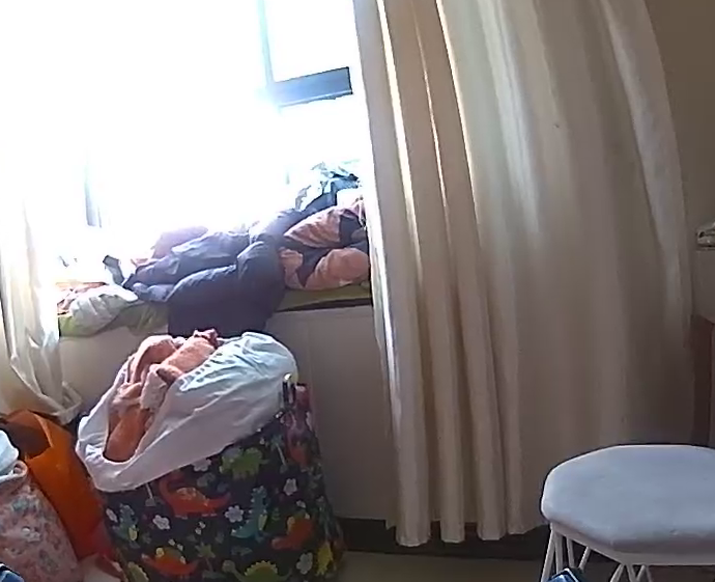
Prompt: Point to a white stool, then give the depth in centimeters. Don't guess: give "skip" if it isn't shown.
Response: x=660, y=503, 69 cm

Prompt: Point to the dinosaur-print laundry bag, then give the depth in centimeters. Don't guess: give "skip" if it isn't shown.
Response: x=225, y=518, 117 cm

